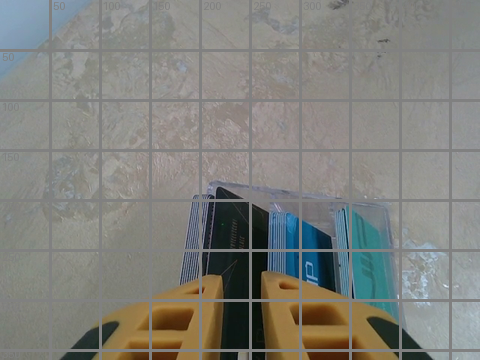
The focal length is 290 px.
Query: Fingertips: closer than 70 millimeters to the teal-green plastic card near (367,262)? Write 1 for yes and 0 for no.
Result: 0
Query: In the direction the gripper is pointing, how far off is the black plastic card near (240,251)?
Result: 41 millimeters.
